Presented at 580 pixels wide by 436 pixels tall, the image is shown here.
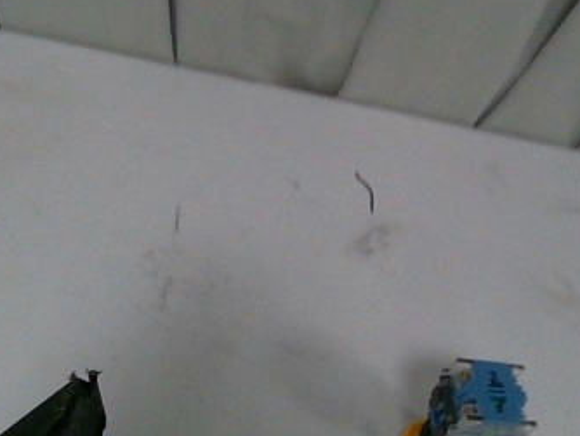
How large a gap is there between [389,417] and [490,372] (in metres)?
0.078

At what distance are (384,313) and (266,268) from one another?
2.86 inches

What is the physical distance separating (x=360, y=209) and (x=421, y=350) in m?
0.103

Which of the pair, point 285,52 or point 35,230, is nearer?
point 35,230

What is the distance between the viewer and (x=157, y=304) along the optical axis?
1.212 ft

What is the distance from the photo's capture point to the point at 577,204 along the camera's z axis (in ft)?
1.614

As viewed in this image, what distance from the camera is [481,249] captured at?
0.443 metres

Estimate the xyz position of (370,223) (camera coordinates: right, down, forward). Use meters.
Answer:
(0.051, 0.004, 0.438)

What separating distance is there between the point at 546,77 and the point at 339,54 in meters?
0.141

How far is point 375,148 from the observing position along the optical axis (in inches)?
19.04

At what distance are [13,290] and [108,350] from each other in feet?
0.196

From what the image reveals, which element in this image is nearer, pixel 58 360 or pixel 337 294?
pixel 58 360

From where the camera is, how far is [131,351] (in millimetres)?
349

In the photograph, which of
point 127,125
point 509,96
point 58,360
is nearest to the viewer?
point 58,360

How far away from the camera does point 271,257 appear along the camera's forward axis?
0.405m

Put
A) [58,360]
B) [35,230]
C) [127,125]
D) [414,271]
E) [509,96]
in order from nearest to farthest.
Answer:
[58,360], [35,230], [414,271], [127,125], [509,96]

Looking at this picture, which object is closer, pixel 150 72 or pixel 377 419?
pixel 377 419

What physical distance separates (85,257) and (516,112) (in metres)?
0.315

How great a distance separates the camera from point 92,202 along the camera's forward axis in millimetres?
406

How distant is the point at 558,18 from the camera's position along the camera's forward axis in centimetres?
42.6

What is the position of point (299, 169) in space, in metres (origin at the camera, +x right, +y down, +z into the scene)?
(0.006, -0.032, 0.456)

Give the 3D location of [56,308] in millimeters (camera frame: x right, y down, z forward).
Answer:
(-120, 46, 357)

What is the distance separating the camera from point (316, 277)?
0.402 metres
